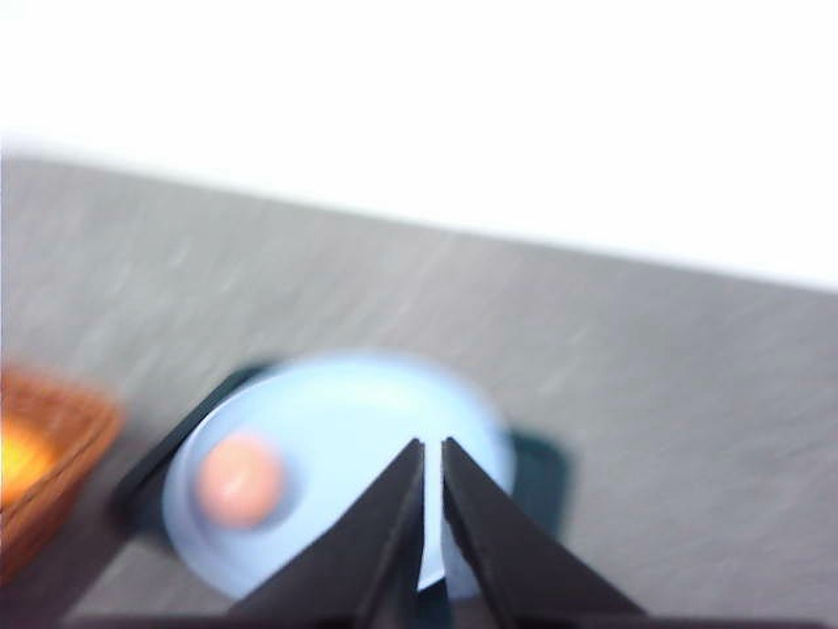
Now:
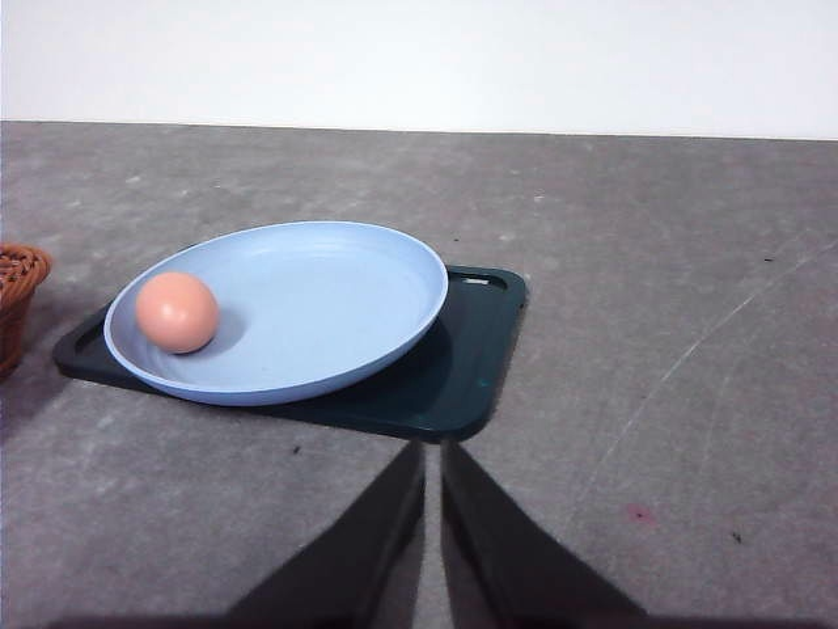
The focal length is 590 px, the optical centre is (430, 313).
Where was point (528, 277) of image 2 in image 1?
[570, 446]
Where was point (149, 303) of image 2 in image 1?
[216, 481]
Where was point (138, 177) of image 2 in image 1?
[180, 259]
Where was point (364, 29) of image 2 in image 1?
[416, 131]
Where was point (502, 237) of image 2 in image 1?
[541, 389]
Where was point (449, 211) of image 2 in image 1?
[490, 345]
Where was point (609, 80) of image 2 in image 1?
[649, 211]
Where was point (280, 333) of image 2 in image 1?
[333, 504]
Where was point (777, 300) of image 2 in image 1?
[809, 510]
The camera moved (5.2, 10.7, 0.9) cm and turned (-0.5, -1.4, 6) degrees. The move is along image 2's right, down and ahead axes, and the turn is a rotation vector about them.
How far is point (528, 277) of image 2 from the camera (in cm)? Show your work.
Same point in image 1: (570, 446)
Lens distortion: small
With the camera's turn undone = (570, 446) rotated by (0.5, 1.4, -6) degrees = (598, 425)
Disparity in y = 425 - 277 = 148 px
Pixels from centre = 425 - 313 = 112 px
Depth = (focal length × move down - pixels from centre × move ahead) / disparity = (590 × 10.7 - 112 × 0.9) / 148 = (6313 - 100.8) / 148 = 6212.2 / 148 = 42.0 cm
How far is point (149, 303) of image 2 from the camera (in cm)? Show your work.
Same point in image 1: (216, 481)
Lens distortion: small
With the camera's turn undone = (216, 481) rotated by (0.5, 1.4, -6) degrees = (251, 495)
Disparity in y = 495 - 303 = 192 px
Pixels from centre = 495 - 313 = 182 px
Depth = (focal length × move down - pixels from centre × move ahead) / disparity = (590 × 10.7 - 182 × 0.9) / 192 = (6313 - 163.8) / 192 = 6149.2 / 192 = 32.0 cm
